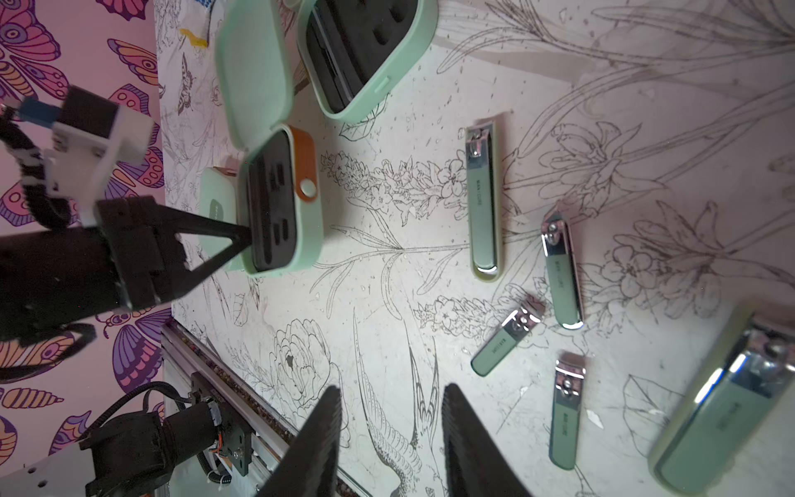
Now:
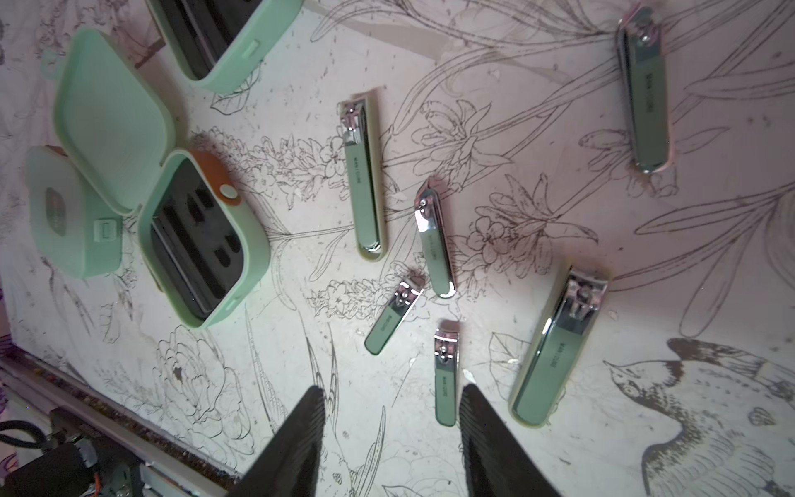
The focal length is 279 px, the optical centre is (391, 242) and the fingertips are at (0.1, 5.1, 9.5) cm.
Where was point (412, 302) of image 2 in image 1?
[531, 329]
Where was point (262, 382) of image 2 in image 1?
[363, 382]
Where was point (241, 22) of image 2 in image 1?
[378, 62]
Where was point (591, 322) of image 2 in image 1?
[784, 384]
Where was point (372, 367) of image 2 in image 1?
[477, 388]
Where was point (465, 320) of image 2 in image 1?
[593, 356]
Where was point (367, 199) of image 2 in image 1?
[487, 220]
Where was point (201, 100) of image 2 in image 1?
[332, 129]
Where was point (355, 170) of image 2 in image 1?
[477, 192]
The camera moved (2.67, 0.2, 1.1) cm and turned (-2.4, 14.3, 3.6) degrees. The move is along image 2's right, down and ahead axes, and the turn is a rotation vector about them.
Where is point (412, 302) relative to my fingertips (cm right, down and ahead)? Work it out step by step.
In image 1: (531, 329)
Lens distortion: small
Corrected for the turn = (531, 329) rotated by (2.4, -14.3, -3.6) degrees = (455, 303)
Parallax in x = 455 - 412 = 43 px
Pixels from centre = 455 - 391 = 64 px
Depth = (focal length * move right - pixels from centre * move ahead) / parallax = (279 * 2.67 - 64 * 1.1) / 43 = (744.93 - 70.4) / 43 = 674.53 / 43 = 15.7 cm
Right of the camera: about 1.2 cm
Down from the camera: about 3.1 cm
Offset = (right, down, depth) - fingertips = (1.2, 3.1, 15.7) - (0.1, 5.1, 9.5) = (1.1, -2.0, 6.2) cm
Between the fingers? no
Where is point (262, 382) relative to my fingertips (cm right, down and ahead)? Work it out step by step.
In image 1: (363, 382)
Lens distortion: small
Corrected for the turn = (363, 382) rotated by (2.4, -14.3, -3.6) degrees = (300, 378)
Parallax in x = 300 - 262 = 38 px
Pixels from centre = 300 - 391 = -91 px
Depth = (focal length * move right - pixels from centre * move ahead) / parallax = (279 * 2.67 - (-91) * 1.1) / 38 = (744.93 - (-100.1)) / 38 = 845.03 / 38 = 22.2 cm
Right of the camera: about -10.3 cm
Down from the camera: about 10.3 cm
Offset = (right, down, depth) - fingertips = (-10.3, 10.3, 22.2) - (0.1, 5.1, 9.5) = (-10.4, 5.2, 12.7) cm
Between the fingers? no
